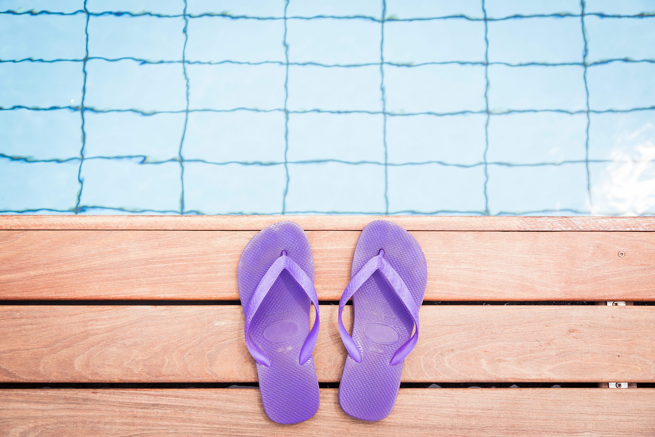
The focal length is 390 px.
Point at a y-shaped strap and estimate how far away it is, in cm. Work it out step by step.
Position in the image: (399, 291)
Edges: (380, 249), (390, 364)
Apparent size = √((390 - 380)² + (364 - 249)²) = 115 px
Physical size ≈ 14.0 cm
Distance from the camera = focal length · physical size / apparent size = 390 · 14.0 / 115 = 47.5 cm
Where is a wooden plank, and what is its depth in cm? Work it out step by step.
Position in the image: (618, 351)
Edges: (612, 301), (616, 387)
Apparent size = √((616 - 612)² + (387 - 301)²) = 86 px
Physical size ≈ 11.2 cm
Distance from the camera = focal length · physical size / apparent size = 390 · 11.2 / 86 = 50.8 cm
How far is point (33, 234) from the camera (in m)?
0.509
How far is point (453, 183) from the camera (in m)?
0.643
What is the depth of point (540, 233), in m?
0.518
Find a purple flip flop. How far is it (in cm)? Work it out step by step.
Position in the image: (280, 319)
Edges: (272, 225), (290, 422)
Apparent size = √((290 - 272)² + (422 - 225)²) = 198 px
Physical size ≈ 25.1 cm
Distance from the camera = focal length · physical size / apparent size = 390 · 25.1 / 198 = 49.4 cm
